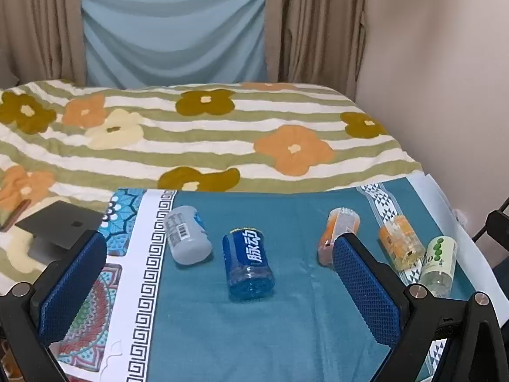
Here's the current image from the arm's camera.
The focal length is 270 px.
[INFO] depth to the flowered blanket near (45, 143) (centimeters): 94
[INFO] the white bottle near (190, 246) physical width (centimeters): 6
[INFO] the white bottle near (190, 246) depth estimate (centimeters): 36
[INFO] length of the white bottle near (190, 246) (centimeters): 9
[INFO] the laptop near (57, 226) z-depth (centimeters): 57
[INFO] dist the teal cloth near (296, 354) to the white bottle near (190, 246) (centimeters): 21
